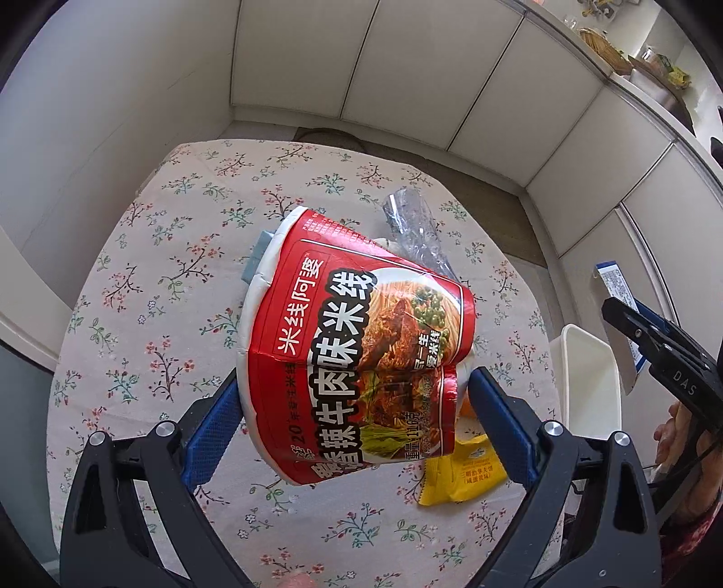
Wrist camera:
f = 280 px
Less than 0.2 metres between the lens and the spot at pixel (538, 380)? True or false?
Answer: false
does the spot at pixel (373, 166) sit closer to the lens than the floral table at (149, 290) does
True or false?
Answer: false
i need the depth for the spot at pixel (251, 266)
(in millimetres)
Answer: approximately 236 millimetres
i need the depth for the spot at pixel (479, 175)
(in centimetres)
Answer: approximately 99.3 centimetres
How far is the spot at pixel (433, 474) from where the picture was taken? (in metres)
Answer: approximately 0.207 metres
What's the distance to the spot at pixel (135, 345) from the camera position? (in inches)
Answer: approximately 7.7 inches
